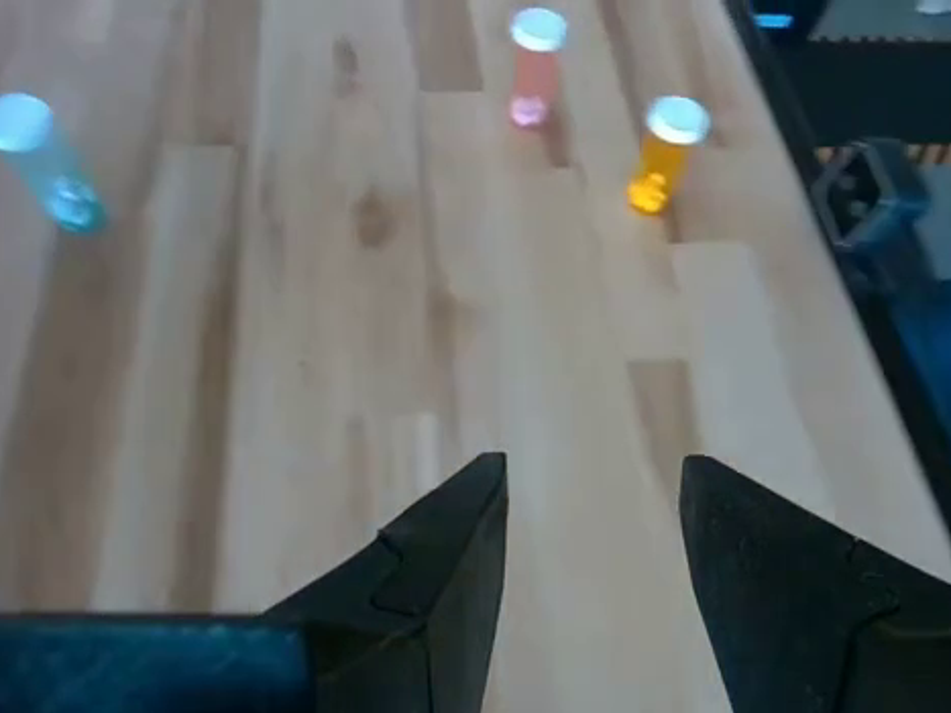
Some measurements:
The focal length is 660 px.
Since the pale blue-green bottle at (x=15, y=125) won't move, the orange-pink bottle at (x=530, y=108) must go to the left in the image to meet it.
The vertical direction in the image that takes the gripper toward the pale blue-green bottle at (x=15, y=125) is up.
